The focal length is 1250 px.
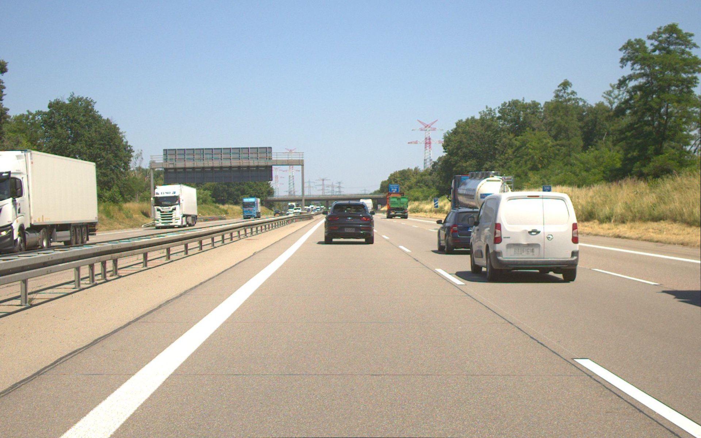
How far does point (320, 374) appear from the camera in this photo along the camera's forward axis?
11.3 metres

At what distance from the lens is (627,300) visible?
20126mm

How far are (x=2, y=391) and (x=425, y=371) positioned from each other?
3774mm

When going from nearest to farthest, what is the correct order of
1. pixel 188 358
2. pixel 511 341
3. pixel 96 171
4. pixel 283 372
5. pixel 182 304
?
pixel 283 372 < pixel 188 358 < pixel 511 341 < pixel 182 304 < pixel 96 171

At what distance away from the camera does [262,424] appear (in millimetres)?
8769

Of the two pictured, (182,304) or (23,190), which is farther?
(23,190)

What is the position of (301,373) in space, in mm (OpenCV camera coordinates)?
(-420, 1429, 11279)

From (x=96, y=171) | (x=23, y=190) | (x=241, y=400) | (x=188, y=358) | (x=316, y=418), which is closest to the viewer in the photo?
(x=316, y=418)

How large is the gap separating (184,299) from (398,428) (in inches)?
459

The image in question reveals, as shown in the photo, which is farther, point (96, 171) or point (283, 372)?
point (96, 171)

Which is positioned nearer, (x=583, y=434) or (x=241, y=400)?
(x=583, y=434)

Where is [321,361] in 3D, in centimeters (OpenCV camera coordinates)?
(-26, 142, 1218)

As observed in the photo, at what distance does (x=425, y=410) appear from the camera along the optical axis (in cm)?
933

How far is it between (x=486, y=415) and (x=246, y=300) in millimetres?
11251

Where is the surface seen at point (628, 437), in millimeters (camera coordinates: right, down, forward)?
(1874, 1478, 8356)

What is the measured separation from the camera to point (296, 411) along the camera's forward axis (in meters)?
9.21

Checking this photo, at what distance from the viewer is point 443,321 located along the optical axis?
16445mm

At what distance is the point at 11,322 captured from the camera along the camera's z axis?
16.2m

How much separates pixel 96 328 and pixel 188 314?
2303 millimetres

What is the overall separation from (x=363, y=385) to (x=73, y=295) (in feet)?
37.5

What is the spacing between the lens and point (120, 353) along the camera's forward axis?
12819mm

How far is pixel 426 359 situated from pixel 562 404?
286cm

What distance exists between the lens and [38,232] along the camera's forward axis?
46990mm
